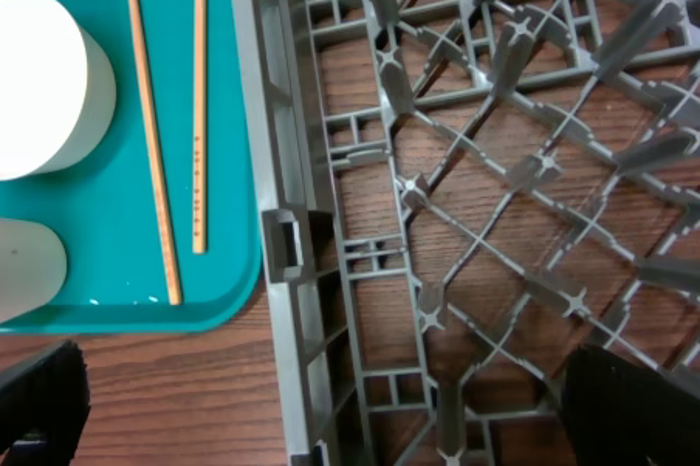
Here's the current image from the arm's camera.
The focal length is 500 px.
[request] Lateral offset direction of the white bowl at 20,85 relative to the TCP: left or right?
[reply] left
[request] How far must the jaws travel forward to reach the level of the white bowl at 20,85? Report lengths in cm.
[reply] about 26.7 cm
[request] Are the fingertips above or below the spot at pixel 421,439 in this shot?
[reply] above
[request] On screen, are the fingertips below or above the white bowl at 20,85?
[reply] below
